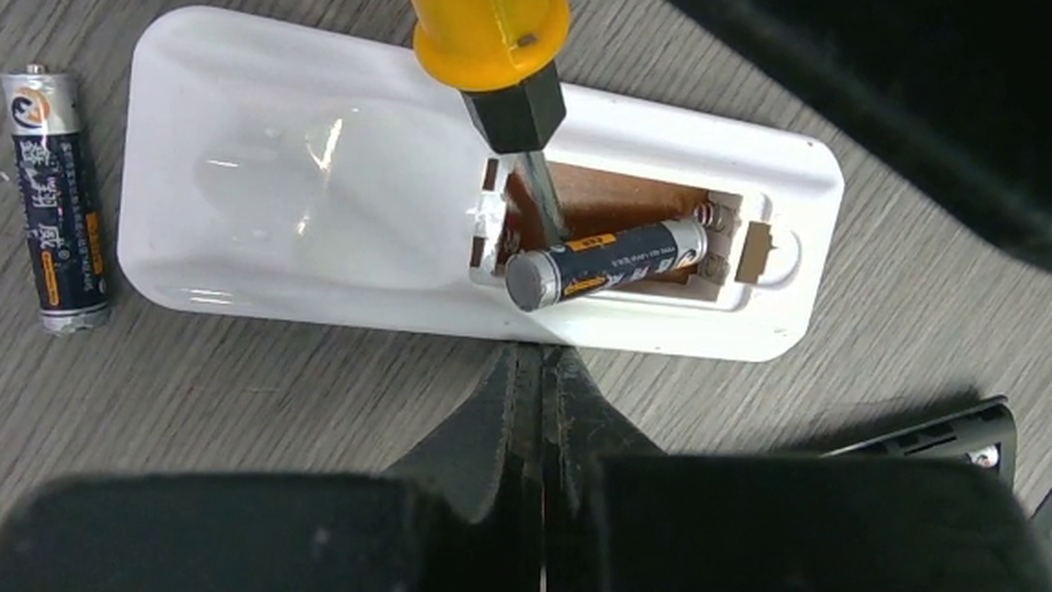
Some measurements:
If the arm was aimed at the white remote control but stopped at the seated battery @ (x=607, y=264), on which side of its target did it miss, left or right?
Right
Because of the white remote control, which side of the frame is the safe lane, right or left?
Right
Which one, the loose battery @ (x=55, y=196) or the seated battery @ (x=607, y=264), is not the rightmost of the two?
The loose battery
